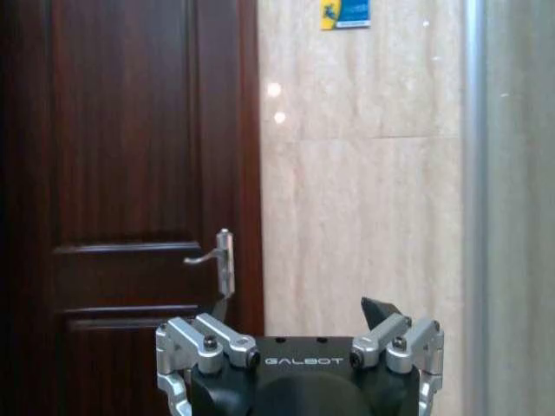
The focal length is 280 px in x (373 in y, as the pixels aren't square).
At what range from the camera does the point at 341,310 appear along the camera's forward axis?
713 mm

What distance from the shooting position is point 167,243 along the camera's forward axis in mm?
820

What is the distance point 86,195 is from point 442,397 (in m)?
1.065

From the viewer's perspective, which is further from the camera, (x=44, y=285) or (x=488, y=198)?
(x=44, y=285)

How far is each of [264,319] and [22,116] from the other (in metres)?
0.823

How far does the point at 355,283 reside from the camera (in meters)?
0.710

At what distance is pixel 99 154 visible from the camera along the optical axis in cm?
81.4

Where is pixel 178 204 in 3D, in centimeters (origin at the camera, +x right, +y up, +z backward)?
(-29.9, 1.3, -81.7)

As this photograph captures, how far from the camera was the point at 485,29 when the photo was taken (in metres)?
0.647

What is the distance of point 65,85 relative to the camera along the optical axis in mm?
809

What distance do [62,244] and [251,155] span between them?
611mm

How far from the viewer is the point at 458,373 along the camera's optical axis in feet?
2.305

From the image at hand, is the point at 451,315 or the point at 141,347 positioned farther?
the point at 141,347

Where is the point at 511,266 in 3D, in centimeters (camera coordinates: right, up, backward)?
(54.7, -10.0, -66.4)

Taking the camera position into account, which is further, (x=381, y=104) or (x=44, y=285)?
(x=44, y=285)

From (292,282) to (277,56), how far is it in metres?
0.428

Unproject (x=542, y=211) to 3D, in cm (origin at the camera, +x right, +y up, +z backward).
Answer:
(61.3, -0.2, -65.7)

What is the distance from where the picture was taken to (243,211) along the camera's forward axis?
70.3cm

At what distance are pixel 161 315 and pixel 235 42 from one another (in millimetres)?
612

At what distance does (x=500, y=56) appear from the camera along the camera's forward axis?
647mm

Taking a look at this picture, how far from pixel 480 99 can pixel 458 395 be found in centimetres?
54.9
